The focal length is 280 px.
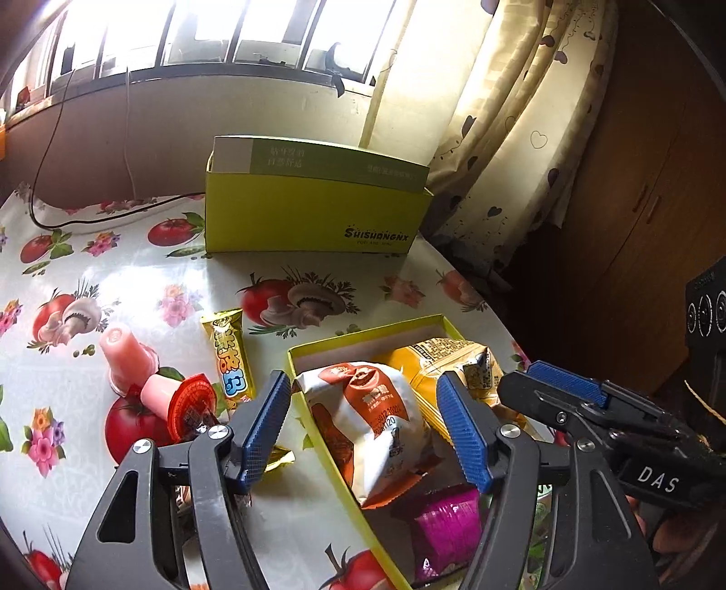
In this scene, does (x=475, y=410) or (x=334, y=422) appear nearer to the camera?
(x=475, y=410)

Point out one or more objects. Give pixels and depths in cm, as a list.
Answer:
- white-orange snack bag (370,420): 13.9 cm
- snack bar (229,359): 17.2 cm
- bench (136,282): 21.4 cm
- yellow tray (318,347): 19.3 cm
- tall box (313,213): 29.3 cm

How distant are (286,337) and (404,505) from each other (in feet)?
0.524

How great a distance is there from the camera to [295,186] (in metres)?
0.260

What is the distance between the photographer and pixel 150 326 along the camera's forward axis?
7.43 inches

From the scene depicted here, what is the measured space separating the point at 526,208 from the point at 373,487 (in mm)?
843

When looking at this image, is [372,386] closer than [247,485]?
No

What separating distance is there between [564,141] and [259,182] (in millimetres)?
803

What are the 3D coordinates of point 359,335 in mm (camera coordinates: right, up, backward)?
(-2, -23, -210)

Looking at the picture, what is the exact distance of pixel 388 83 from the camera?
1.169ft

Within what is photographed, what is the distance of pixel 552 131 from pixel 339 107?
0.568 m

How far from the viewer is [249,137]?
8.24 inches

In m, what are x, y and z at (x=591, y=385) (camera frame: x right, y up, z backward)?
(0.143, -0.050, -0.125)

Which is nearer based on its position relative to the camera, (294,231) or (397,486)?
(397,486)

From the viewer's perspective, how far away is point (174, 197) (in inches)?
13.18

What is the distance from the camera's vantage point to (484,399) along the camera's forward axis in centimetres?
17.6

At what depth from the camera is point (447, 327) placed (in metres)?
0.251

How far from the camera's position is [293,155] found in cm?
23.7
